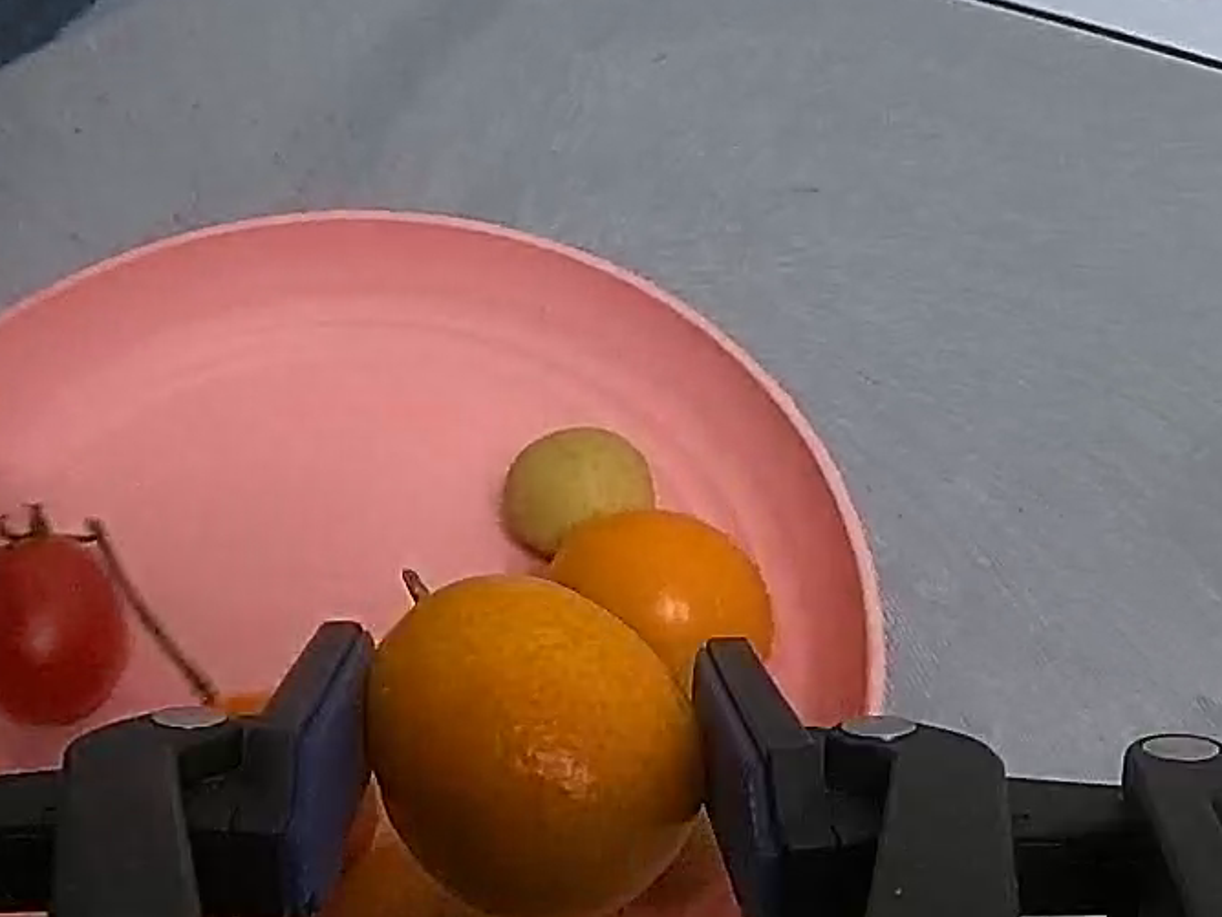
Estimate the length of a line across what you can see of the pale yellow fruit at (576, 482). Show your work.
Real size ≈ 2.9 cm
Endpoints: (502, 520), (639, 451)
Apparent size = √((639 − 502)² + (520 − 451)²) = 153 px
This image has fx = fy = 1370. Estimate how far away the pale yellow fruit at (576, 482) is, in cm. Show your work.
Distance from the camera = focal length × real size / apparent size = 1370 × 2.9 / 153 = 26.0 cm
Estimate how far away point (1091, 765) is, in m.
0.222
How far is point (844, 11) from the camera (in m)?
0.384
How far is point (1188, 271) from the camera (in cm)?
30.5
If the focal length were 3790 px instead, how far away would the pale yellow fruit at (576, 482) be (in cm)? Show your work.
Distance from the camera = focal length × real size / apparent size = 3790 × 2.9 / 153 = 71.8 cm
